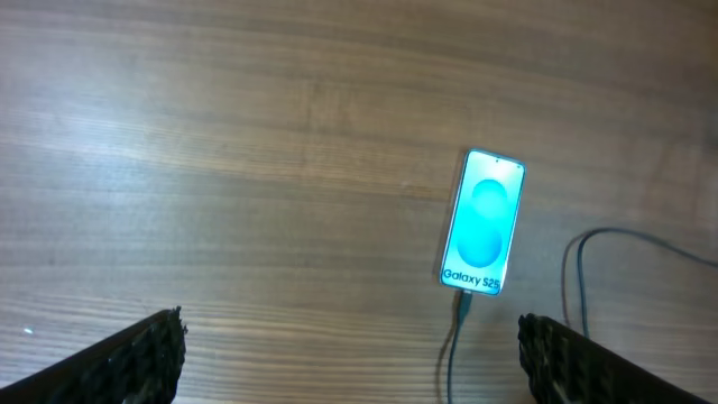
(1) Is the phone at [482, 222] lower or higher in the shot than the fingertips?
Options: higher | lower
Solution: higher
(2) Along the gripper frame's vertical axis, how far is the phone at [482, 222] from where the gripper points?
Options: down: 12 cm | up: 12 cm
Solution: down: 12 cm
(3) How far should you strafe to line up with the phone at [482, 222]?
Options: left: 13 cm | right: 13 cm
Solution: right: 13 cm
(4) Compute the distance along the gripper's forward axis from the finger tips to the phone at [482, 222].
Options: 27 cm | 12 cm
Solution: 27 cm
